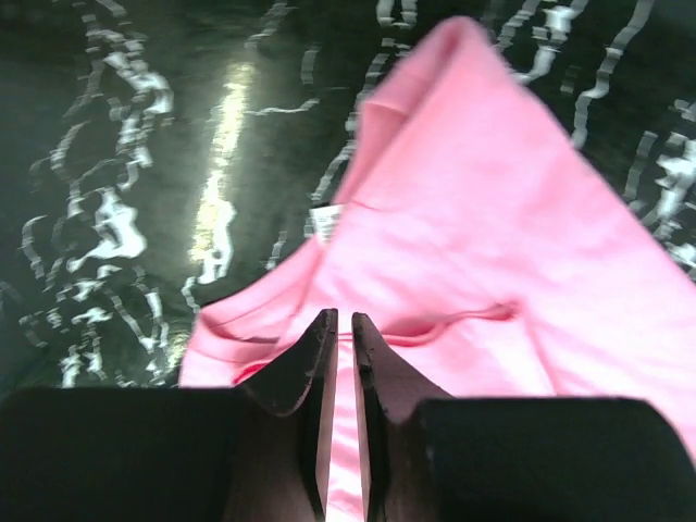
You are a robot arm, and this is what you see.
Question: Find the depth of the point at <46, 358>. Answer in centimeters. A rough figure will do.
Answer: 27 cm

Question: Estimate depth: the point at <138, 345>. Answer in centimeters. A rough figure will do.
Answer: 26 cm

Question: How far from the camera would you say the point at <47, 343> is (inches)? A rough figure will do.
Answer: 10 in

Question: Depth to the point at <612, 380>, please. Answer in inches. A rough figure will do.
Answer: 11 in

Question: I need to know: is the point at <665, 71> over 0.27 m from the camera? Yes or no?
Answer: no

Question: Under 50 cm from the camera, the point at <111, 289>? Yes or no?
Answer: yes

